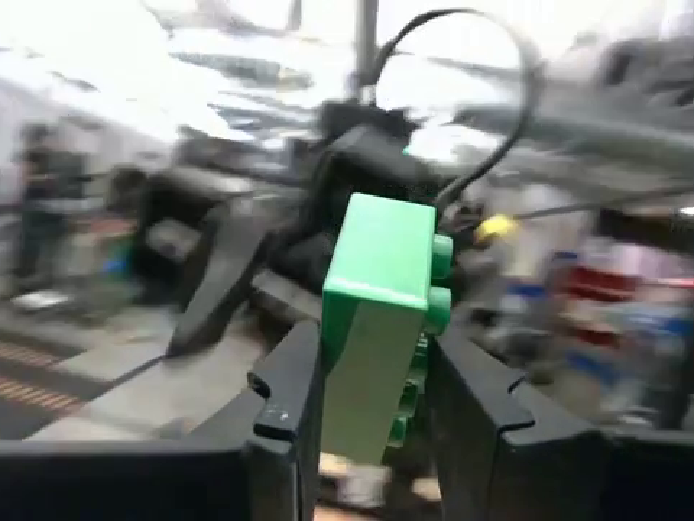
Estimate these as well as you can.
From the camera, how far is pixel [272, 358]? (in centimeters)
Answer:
8.3 centimeters
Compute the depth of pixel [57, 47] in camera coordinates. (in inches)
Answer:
161.3 inches
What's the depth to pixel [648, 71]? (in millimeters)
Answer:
3548 millimeters
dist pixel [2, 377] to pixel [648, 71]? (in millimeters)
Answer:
4796 millimeters
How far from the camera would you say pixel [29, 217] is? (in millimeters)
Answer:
3868 millimeters
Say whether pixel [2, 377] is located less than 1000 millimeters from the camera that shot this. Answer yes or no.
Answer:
no
